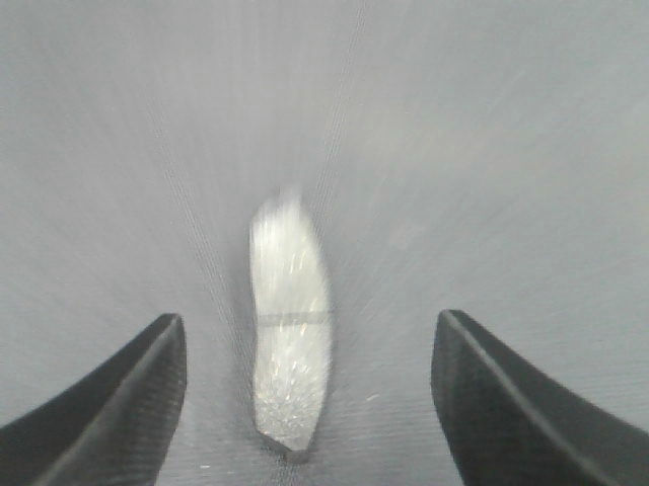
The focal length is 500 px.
At what distance from the camera does the spot at 79,278 appear (meters)? Number only.

0.251

From the camera, how far is the spot at 534,270 (meters)? Number only.

0.269

What's the z-distance of the spot at 512,113 from the camera (meters)? Number only.

0.287

How far is the spot at 34,189 from where the picture was taken (meters)? Number only.

0.259

Can you tell how far the spot at 273,332 is from the camera (meters)? Number only.

0.240

